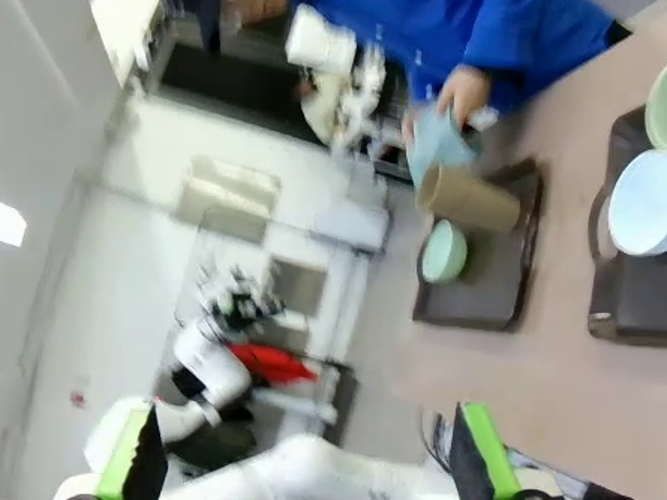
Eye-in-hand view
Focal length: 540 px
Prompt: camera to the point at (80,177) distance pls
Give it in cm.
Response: The point at (80,177) sits about 384 centimetres away.

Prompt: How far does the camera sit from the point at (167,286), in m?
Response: About 4.07 metres from the camera.

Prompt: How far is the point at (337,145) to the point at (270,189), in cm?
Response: Around 89 centimetres.

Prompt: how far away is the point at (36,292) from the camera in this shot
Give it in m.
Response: About 3.56 metres from the camera.

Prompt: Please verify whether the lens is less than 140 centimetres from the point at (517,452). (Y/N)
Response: Y

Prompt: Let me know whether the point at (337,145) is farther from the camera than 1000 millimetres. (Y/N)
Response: Y

